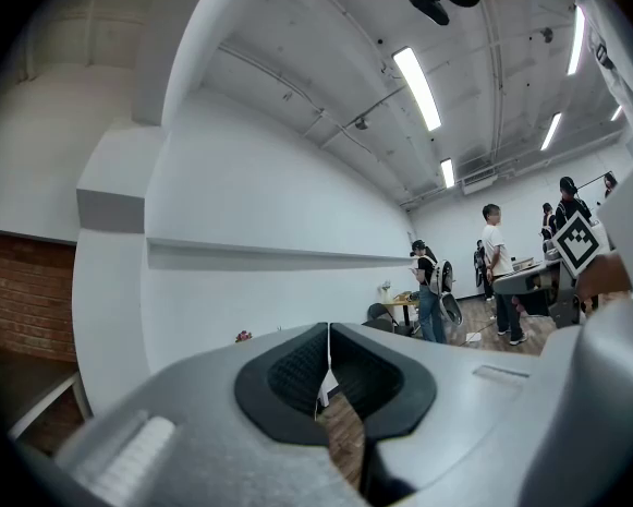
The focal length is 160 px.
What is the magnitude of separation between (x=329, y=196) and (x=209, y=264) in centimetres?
151.2

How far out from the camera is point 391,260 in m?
3.21

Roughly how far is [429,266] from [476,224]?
3764 millimetres

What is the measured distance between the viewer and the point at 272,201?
136.6 centimetres

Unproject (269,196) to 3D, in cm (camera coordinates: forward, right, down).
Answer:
(135.0, -40.9, -48.5)

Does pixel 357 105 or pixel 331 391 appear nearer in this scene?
pixel 331 391

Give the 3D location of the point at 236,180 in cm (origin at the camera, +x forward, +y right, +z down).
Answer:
(116.7, -63.5, -56.6)

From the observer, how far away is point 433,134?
7.356 feet

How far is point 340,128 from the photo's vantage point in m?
1.78

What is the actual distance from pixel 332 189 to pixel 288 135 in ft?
2.91

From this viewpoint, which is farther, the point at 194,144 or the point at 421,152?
the point at 421,152

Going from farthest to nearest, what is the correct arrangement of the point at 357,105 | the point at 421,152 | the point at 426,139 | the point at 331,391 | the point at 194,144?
1. the point at 421,152
2. the point at 426,139
3. the point at 357,105
4. the point at 331,391
5. the point at 194,144

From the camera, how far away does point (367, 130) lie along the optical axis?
2.12 meters

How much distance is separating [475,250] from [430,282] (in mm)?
3566

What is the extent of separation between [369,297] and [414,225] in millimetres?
3872

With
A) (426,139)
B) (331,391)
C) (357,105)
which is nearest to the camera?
(331,391)

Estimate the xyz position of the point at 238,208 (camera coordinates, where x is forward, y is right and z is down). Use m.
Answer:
(1.132, -0.581, -0.322)

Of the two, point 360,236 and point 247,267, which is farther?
point 360,236

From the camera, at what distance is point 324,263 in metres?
1.83

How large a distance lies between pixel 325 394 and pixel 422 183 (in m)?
4.86

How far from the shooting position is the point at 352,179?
259.1 cm

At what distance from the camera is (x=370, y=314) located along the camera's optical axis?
212.3 centimetres

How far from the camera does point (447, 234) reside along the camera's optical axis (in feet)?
13.56
